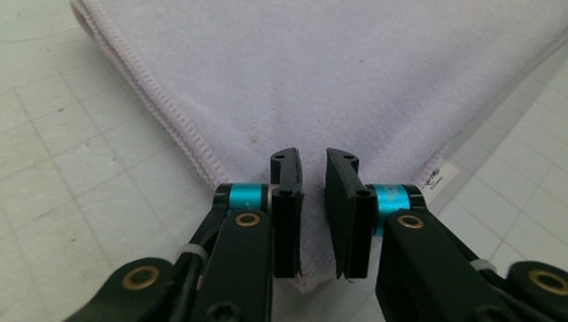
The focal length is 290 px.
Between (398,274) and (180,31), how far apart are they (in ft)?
0.482

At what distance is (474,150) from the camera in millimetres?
142

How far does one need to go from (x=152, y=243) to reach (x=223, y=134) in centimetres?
4.6

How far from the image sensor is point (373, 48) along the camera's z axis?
0.169 m

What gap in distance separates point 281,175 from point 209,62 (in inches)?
3.30

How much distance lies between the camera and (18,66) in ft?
0.470

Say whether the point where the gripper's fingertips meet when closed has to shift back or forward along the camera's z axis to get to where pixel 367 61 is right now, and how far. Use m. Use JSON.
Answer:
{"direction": "forward", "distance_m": 0.049}

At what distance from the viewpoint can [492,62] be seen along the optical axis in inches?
6.93

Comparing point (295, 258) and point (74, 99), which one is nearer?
point (295, 258)

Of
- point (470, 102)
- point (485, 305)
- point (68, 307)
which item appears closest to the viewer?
point (485, 305)

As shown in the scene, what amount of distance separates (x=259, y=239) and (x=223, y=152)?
0.163 ft

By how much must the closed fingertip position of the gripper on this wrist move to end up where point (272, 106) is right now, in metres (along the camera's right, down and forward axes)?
(-0.015, -0.031, 0.015)

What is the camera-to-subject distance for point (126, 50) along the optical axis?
123mm

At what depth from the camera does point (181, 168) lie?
118mm

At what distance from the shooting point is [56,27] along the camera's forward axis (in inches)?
6.38

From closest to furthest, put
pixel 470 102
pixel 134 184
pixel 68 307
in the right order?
pixel 68 307
pixel 134 184
pixel 470 102

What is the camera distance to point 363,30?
0.177m

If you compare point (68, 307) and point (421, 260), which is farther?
point (68, 307)

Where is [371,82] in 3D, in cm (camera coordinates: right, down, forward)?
(4.5, -4.1, 15.1)

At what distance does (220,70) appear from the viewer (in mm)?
137

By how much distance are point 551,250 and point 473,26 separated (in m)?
0.148

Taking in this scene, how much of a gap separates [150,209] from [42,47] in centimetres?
11.8

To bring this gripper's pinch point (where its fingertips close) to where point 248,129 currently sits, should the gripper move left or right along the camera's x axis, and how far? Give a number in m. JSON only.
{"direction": "left", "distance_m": 0.024}

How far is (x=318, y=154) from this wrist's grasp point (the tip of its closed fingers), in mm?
11

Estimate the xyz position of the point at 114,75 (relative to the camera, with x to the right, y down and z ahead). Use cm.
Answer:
(-8.6, -4.3, 14.6)

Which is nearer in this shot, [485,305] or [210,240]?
[485,305]

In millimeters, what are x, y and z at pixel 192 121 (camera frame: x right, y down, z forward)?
(-35, -15, 109)
